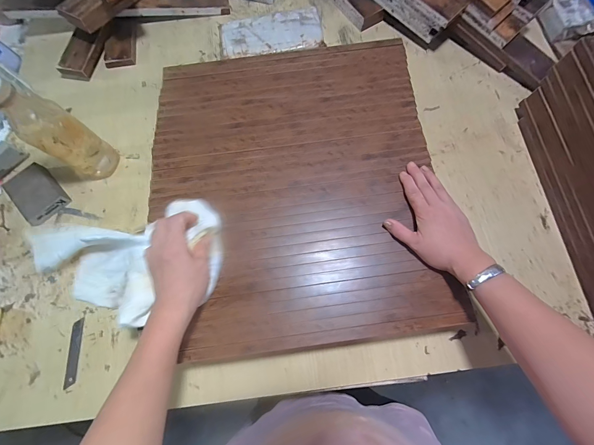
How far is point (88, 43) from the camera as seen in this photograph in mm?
583

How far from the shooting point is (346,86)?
0.503 metres

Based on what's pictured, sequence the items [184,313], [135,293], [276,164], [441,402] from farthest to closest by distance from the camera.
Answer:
1. [441,402]
2. [276,164]
3. [135,293]
4. [184,313]

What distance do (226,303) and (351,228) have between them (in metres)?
0.216

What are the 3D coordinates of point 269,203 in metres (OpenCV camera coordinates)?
(-0.045, -0.030, 0.433)

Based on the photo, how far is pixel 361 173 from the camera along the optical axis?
44.6 centimetres

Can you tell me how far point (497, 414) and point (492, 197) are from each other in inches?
45.77

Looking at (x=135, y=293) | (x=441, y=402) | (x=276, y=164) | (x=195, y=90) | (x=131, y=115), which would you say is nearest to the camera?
(x=135, y=293)

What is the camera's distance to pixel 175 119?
1.603 ft

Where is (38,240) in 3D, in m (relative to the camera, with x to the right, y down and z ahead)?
(-0.461, 0.032, 0.483)

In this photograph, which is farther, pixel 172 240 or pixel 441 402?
pixel 441 402

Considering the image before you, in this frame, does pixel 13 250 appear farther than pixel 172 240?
Yes

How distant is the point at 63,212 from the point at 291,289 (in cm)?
45.7

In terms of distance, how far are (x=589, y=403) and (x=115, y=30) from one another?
37.87 inches

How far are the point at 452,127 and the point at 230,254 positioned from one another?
0.495 meters

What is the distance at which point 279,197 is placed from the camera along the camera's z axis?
0.437 metres

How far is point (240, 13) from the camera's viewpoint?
64.4 cm

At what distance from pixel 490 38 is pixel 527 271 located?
1.506 ft

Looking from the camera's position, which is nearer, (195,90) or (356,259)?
(356,259)

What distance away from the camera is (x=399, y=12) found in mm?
576

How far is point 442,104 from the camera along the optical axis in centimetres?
55.4

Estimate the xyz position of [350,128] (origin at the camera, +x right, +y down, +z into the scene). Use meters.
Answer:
(0.094, -0.163, 0.472)

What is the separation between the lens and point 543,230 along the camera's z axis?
474 millimetres
